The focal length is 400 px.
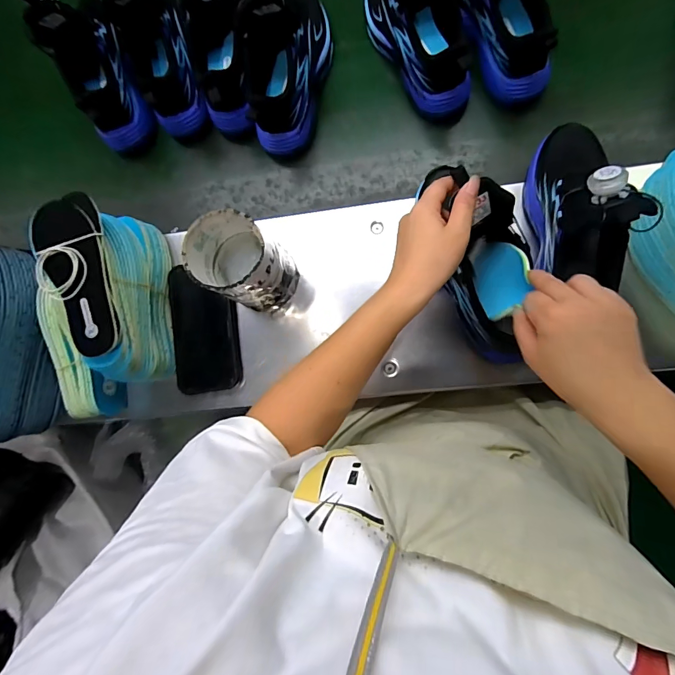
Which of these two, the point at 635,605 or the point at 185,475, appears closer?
the point at 635,605

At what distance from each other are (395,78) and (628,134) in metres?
0.308

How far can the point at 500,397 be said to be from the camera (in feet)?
1.598

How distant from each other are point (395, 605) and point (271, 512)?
76mm

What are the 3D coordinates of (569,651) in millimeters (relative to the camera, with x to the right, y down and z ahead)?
(102, 137, 173)

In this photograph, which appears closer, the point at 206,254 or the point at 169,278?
the point at 206,254

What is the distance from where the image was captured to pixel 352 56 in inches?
20.67

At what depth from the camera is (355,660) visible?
0.531 ft

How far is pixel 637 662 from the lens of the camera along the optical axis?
0.550ft

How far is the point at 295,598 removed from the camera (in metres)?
0.184

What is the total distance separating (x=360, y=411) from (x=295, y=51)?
0.436 metres

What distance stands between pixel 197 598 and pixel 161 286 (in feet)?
1.326

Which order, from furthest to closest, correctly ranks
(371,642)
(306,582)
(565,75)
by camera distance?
1. (565,75)
2. (306,582)
3. (371,642)

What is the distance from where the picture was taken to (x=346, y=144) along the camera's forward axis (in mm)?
519

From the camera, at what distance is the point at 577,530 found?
0.213 m

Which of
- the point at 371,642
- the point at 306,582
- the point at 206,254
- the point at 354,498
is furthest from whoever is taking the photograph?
the point at 206,254

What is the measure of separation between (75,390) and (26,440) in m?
0.326

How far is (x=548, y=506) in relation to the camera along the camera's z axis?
0.741ft

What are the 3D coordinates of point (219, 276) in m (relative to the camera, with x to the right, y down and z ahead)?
(-0.135, -0.071, 0.463)

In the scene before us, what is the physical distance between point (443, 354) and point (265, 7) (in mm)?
435

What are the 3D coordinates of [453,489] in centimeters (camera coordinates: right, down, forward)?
(6.8, 8.8, 23.1)

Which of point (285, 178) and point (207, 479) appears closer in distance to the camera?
point (207, 479)

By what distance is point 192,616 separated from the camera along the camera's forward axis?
16.7cm
